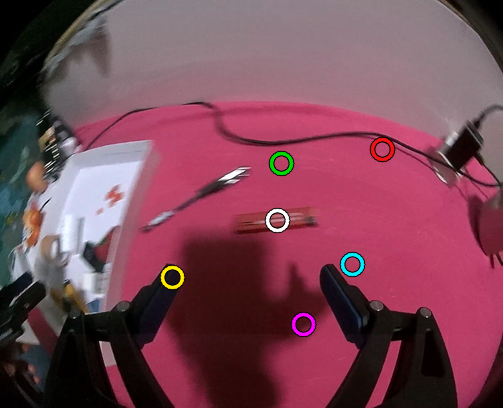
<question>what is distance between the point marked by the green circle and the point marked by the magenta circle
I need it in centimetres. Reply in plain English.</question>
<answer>distance from the point marked by the green circle to the point marked by the magenta circle is roughly 17.6 cm</answer>
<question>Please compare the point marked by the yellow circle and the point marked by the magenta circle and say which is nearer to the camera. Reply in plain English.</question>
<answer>In this photo, of the point marked by the yellow circle and the point marked by the magenta circle, the one closer to the camera is the point marked by the yellow circle.</answer>
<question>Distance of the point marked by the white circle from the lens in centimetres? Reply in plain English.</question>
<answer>The point marked by the white circle appears at a camera distance of 18.3 cm.</answer>
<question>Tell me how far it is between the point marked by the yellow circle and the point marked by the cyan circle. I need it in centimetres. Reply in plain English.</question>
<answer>The segment joining the point marked by the yellow circle and the point marked by the cyan circle has a length of 16.1 cm.</answer>
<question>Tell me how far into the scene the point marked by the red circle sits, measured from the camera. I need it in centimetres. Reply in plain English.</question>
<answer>Measured from the camera, the point marked by the red circle is 20.9 cm away.</answer>
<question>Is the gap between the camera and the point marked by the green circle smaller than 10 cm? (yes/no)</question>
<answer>no</answer>
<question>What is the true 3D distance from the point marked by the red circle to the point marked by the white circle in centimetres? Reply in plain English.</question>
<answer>The distance separating the point marked by the red circle and the point marked by the white circle is roughly 18.4 cm.</answer>
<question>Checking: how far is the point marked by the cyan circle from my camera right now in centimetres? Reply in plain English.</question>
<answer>Along the camera's viewing axis, the point marked by the cyan circle is 16.6 cm out.</answer>
